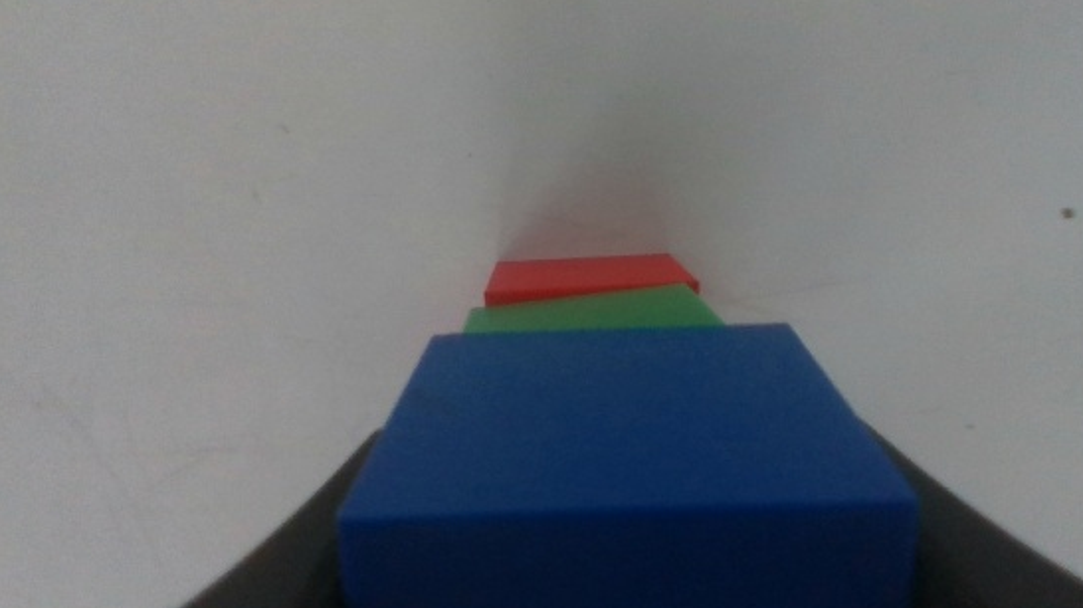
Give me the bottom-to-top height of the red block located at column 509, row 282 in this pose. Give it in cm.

1.6 cm

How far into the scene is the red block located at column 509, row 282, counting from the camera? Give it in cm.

24.6 cm

